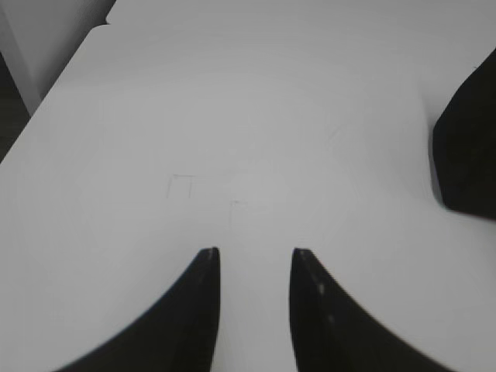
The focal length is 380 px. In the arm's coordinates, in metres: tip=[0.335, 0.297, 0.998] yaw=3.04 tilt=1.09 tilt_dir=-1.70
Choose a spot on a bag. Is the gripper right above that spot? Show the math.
Bag: pixel (469, 151)
Spot straight below the gripper: below the image
Error right in the image ~ 0.182 m
Error up in the image ~ 0.168 m
Image right, in the arm's axes = (cos(yaw), sin(yaw)) = (cos(3.04), sin(3.04)) = (-0.995, 0.101)
Image up, in the arm's axes = (-sin(yaw), cos(yaw)) = (-0.101, -0.995)
Move = error right * image right + error up * image up = 0.182 * (-0.995, 0.101) + 0.168 * (-0.101, -0.995) = (-0.198, -0.149) m
New position = tip + move = (0.335, 0.297) + (-0.198, -0.149) = (0.137, 0.148) m
Length of the move = sqrt((-0.198)**2 + (-0.149)**2) = 0.248 m
Lined up (within 0.02 m)? 0.248 >= 0.02, so no
